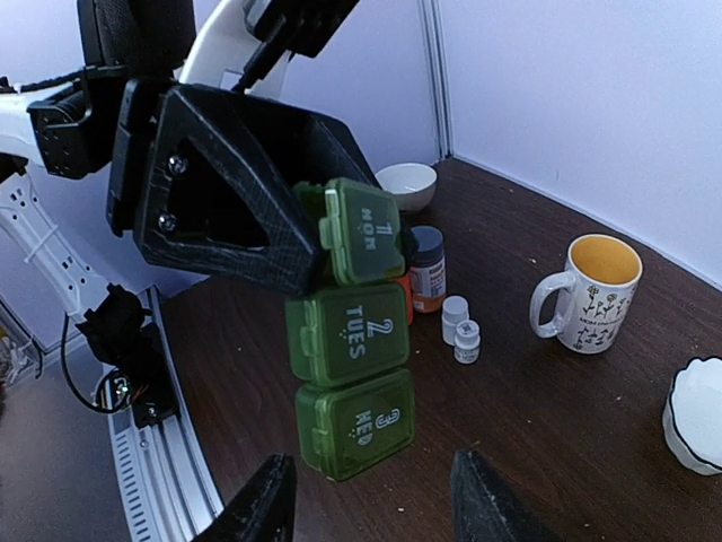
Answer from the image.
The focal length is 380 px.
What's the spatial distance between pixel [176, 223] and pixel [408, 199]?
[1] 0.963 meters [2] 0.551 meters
2
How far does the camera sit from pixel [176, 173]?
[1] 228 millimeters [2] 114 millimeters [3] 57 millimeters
2
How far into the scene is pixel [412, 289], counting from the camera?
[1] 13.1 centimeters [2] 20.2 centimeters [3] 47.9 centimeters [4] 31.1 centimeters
3
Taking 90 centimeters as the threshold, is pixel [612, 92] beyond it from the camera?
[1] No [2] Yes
1
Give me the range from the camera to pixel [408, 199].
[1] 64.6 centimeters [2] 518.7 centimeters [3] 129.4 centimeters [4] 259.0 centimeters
1
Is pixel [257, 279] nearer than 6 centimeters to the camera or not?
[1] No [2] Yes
1
